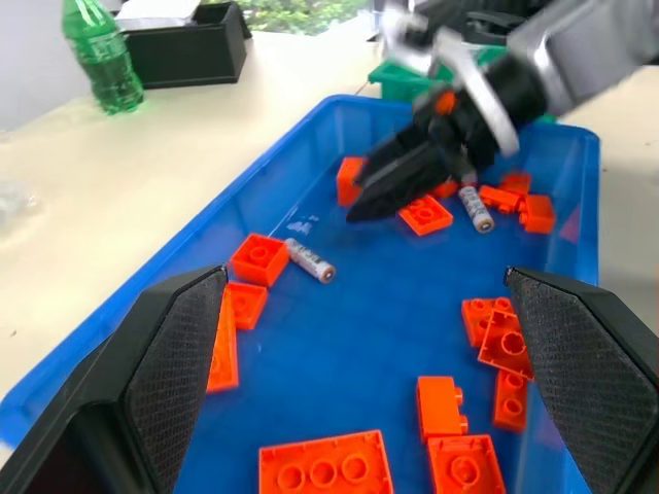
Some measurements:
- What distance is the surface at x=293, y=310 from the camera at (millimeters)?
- 266 mm
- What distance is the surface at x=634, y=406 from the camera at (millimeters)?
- 61 mm
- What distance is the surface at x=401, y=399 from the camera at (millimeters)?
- 216 mm
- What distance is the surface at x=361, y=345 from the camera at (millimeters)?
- 244 mm
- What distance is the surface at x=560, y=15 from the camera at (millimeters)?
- 217 mm
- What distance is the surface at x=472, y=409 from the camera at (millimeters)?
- 209 mm
